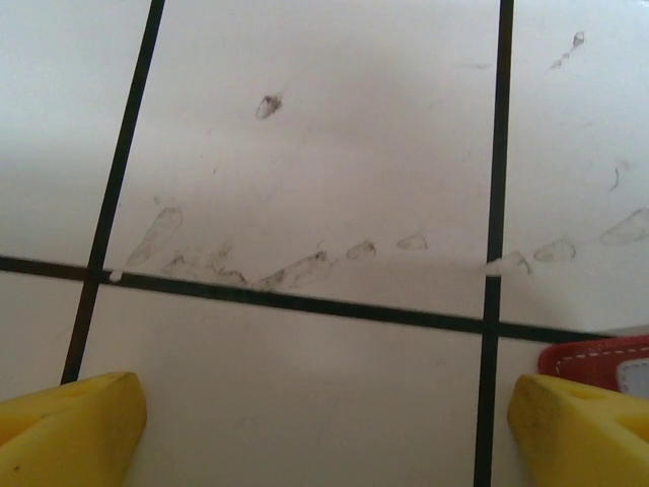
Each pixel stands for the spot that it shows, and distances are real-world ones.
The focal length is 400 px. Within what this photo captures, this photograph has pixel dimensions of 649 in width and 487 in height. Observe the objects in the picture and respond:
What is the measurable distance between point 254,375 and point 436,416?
44mm

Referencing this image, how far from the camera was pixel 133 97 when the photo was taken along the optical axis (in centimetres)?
10.9

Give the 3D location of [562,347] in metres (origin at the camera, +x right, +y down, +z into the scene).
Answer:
(0.057, 0.024, 0.095)

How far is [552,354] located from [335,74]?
91 millimetres

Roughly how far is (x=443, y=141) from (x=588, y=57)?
49 millimetres

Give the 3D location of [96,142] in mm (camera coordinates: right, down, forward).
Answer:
(-61, -28, 107)

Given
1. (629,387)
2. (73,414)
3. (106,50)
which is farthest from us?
(106,50)

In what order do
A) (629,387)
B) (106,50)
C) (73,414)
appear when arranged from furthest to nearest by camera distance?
(106,50)
(629,387)
(73,414)

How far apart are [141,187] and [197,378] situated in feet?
0.17

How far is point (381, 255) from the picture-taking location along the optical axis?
10.1cm

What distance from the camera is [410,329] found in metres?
0.10

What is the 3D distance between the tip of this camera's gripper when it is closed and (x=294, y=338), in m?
0.01

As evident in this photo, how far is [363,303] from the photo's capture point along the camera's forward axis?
99mm

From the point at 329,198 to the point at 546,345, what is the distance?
64mm

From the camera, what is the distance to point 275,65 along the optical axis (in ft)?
0.36

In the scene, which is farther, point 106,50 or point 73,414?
point 106,50

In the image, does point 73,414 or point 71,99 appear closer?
point 73,414

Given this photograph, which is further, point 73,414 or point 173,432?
point 173,432

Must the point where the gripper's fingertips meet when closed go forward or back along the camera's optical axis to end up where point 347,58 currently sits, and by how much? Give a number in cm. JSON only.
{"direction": "forward", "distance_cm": 1.7}

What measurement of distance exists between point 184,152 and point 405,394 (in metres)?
0.08

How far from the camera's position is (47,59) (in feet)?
0.37

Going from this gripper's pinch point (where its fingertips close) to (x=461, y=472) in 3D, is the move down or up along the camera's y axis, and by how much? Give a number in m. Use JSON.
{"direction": "down", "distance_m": 0.018}

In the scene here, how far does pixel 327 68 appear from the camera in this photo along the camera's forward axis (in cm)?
11.0

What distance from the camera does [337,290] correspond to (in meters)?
0.10

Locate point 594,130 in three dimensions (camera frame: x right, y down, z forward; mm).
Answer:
(73, -31, 106)

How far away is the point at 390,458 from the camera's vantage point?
0.09 metres

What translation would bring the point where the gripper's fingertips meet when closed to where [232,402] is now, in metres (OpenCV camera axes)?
(-0.023, 0.003, 0.001)
